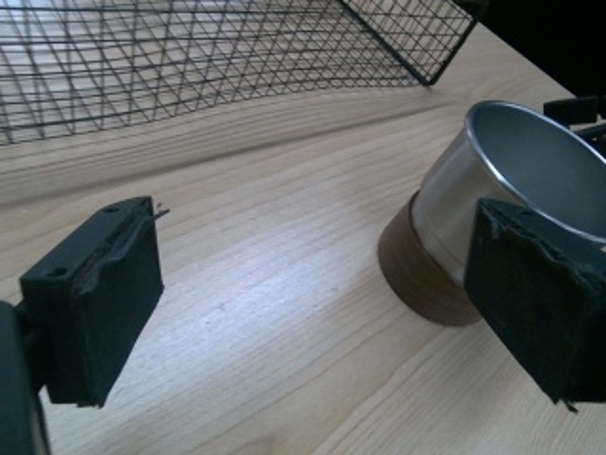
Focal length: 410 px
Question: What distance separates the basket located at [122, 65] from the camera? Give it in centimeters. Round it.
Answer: Roughly 24 centimeters from the viewpoint.

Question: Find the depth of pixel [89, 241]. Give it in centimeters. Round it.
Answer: About 8 centimeters from the camera.

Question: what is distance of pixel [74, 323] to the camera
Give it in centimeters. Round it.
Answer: Estimated at 7 centimeters.

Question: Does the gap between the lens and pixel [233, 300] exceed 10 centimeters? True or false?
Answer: True.

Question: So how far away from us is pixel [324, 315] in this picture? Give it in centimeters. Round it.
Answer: It's 19 centimeters away.

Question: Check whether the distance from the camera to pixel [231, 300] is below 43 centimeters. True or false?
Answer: True.

